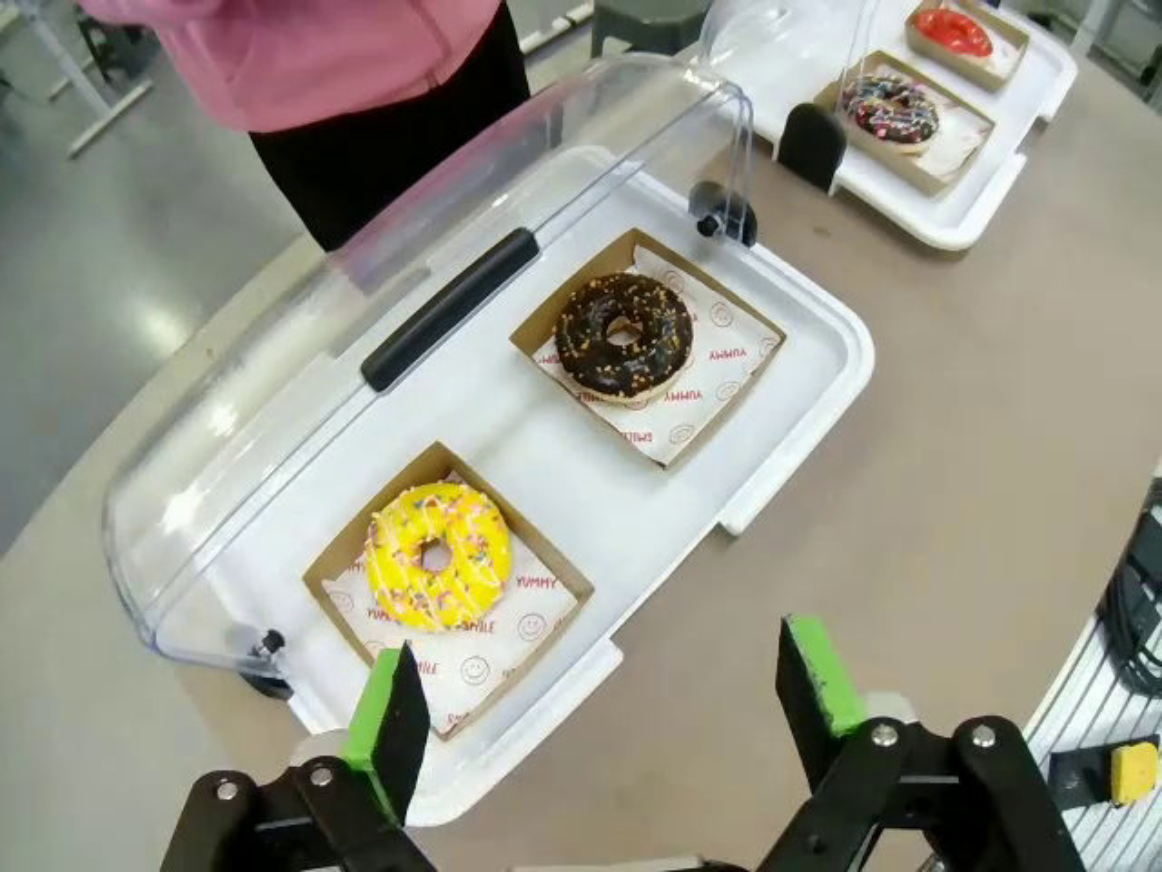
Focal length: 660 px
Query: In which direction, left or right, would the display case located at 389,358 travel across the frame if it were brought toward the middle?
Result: Right.
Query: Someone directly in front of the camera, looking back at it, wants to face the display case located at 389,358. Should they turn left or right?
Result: Right.
